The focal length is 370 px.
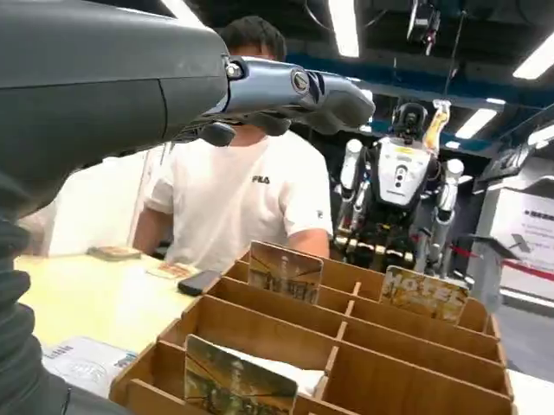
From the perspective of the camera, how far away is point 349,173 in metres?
2.04

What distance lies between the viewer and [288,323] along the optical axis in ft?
0.79

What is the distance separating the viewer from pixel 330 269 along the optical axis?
12.01 inches

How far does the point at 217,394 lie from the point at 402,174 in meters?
1.93

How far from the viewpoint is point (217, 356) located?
0.535ft

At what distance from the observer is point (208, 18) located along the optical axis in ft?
12.49

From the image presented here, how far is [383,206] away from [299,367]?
6.110ft

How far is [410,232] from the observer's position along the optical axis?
2099mm

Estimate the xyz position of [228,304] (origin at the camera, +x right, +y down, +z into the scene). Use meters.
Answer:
(-0.033, 0.066, 0.252)

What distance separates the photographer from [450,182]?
200.4 centimetres

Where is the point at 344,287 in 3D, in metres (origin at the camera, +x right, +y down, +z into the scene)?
(0.055, 0.065, 0.302)

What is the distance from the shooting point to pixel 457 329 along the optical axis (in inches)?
9.87

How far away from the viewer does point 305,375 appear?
21.7 cm

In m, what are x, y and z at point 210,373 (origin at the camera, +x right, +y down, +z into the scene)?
(-0.030, 0.076, 0.169)

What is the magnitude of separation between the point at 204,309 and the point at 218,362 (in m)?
0.10

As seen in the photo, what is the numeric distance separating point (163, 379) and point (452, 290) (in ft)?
0.63
